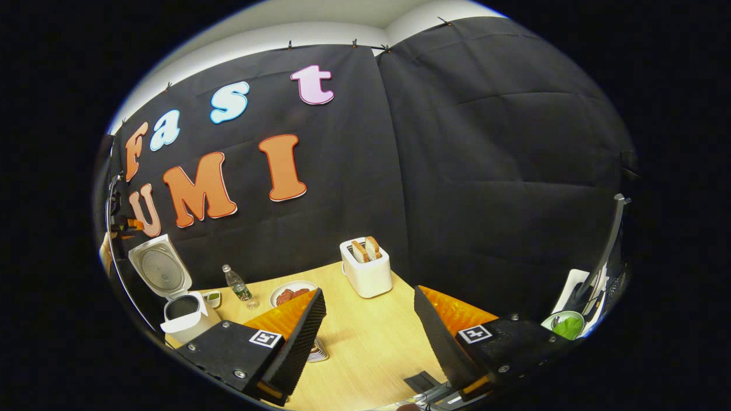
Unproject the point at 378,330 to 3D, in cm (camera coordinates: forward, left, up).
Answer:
(40.4, -3.7, -39.4)

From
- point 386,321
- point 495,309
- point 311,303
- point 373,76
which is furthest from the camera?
point 373,76

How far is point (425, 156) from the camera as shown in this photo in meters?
0.788

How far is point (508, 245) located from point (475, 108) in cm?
60.2

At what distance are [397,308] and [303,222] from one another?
574 millimetres

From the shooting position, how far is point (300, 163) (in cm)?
75.4

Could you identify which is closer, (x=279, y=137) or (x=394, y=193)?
(x=279, y=137)

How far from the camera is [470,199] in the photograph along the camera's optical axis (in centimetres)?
64.9

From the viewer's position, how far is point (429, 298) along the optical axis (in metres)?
0.113

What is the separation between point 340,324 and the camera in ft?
1.463

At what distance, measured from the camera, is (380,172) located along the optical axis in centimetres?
91.4

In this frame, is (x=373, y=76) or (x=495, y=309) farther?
(x=373, y=76)

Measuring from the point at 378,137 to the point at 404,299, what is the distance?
0.812m

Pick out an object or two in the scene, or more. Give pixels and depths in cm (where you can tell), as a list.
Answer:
- cooker [181, 314]
- desk [364, 337]: 38.4 cm
- toaster [366, 268]: 51.9 cm
- bottle [239, 285]: 48.8 cm

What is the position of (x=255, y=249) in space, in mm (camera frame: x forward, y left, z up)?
(733, 513, -229)

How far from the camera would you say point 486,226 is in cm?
60.7

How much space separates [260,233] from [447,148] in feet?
2.993

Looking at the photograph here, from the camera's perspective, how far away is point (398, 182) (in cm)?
96.4
